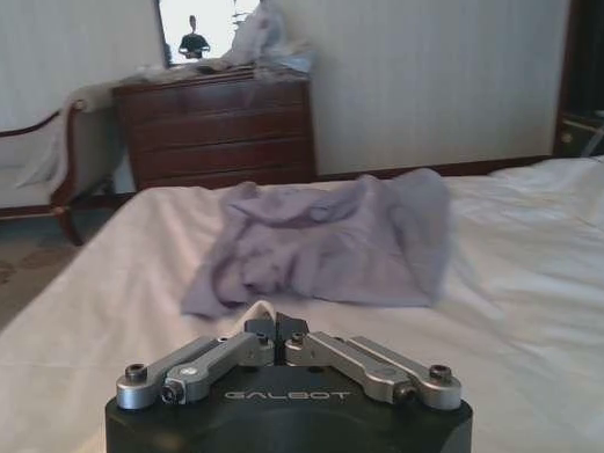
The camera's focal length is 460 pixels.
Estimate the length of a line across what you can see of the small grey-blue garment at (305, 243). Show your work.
True size ≈ 45.2 cm
Opposite edges: (213, 248), (449, 236)
Size in pixels = sqrt((449 - 213)^2 + (248 - 236)^2) = 236 px
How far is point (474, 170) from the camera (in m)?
3.083
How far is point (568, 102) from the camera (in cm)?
273.9
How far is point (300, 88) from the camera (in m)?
2.542
